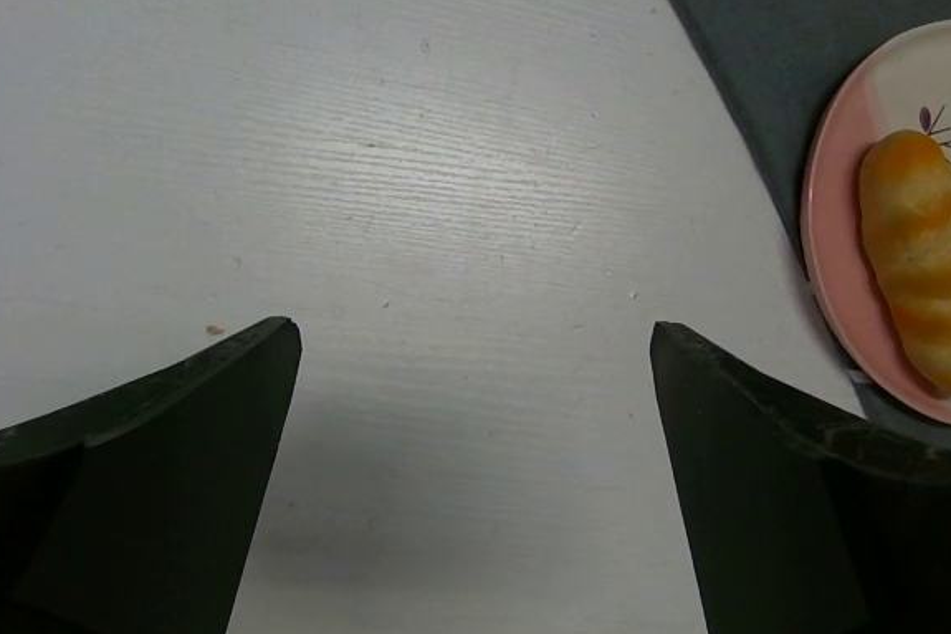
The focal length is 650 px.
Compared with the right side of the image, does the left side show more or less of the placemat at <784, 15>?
less
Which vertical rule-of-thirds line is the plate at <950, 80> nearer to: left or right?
right
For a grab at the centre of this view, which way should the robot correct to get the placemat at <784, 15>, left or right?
right
